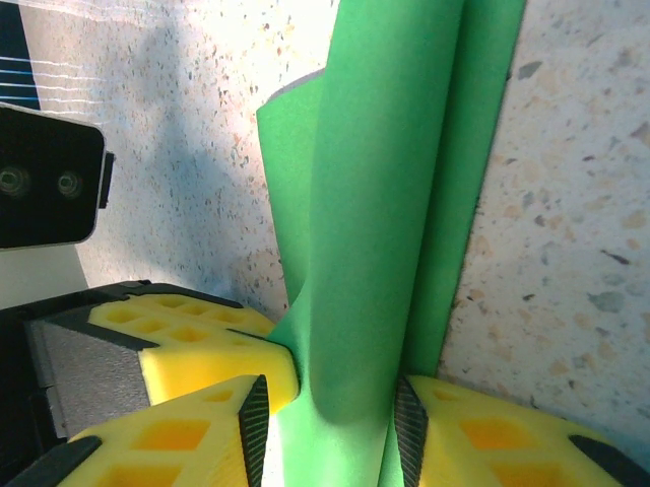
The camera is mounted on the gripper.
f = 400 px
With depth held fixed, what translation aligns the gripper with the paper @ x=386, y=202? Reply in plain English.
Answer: To line the gripper up with the paper @ x=386, y=202, it should move 1.0 centimetres right and 4.7 centimetres up.
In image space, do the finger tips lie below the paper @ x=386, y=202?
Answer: Yes.
